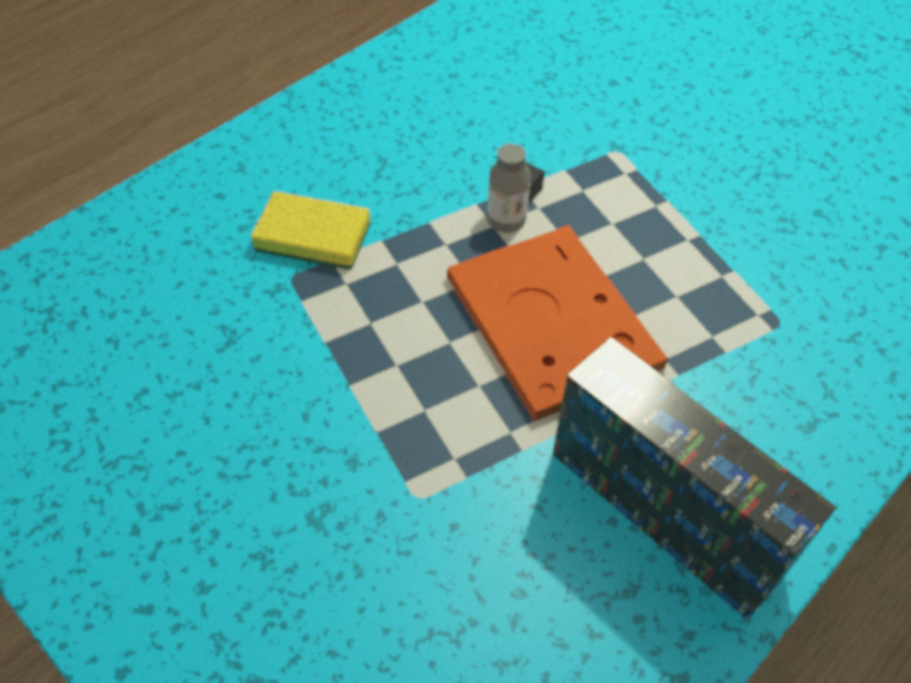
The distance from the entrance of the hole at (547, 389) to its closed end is 0.4 cm.
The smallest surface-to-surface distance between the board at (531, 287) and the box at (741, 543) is 2.0 cm.
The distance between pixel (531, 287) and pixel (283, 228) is 27.3 cm.
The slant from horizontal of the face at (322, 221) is 0°.
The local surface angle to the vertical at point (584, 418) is 0°.
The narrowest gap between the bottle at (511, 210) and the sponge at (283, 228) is 13.0 cm.
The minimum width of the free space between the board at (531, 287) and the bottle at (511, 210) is 2.9 cm.
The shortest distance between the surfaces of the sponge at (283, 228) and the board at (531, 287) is 10.1 cm.
